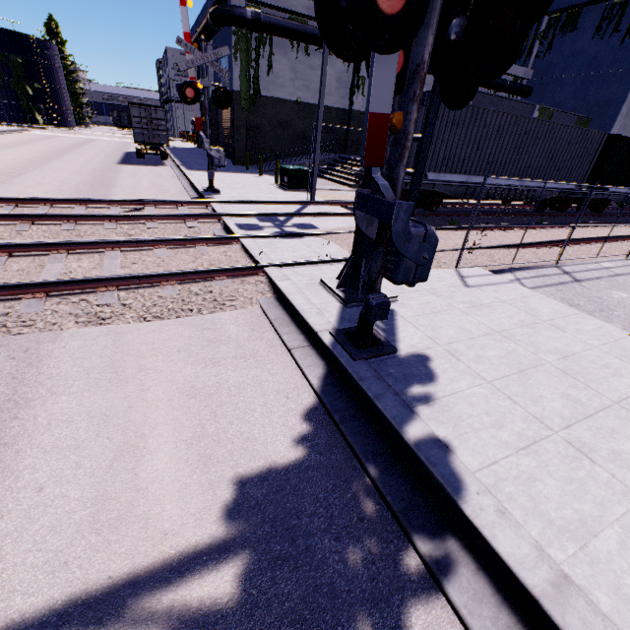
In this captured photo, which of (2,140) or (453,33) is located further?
(2,140)

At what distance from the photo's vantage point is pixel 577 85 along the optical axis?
29.1 metres

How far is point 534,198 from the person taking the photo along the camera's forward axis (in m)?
15.6

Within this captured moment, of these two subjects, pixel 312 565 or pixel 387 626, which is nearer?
pixel 387 626

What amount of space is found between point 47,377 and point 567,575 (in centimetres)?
512

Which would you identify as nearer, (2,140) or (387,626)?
(387,626)

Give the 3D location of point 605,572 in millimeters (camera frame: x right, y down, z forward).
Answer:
(2013, 1781, 2180)

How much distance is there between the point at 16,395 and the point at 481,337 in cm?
598

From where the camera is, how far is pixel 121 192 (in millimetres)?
13016

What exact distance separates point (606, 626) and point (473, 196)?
48.7 feet

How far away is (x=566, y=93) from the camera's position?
98.3ft

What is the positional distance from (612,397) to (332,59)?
29.8 metres

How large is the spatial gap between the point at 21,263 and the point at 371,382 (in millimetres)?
6875

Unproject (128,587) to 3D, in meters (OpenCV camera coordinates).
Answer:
(-1.23, 1.79, 2.07)

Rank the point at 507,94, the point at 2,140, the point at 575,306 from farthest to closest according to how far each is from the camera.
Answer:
the point at 507,94 → the point at 2,140 → the point at 575,306

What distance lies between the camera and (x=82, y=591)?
2031 millimetres

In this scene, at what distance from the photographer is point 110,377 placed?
3719mm

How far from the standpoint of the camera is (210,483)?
272 cm

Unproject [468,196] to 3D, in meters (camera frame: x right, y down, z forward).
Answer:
(6.66, -5.16, 13.70)

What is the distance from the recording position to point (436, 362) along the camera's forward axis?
164 inches

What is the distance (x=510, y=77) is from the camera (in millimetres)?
32094

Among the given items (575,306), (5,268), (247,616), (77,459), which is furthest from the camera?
(575,306)

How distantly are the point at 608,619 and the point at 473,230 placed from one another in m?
11.6
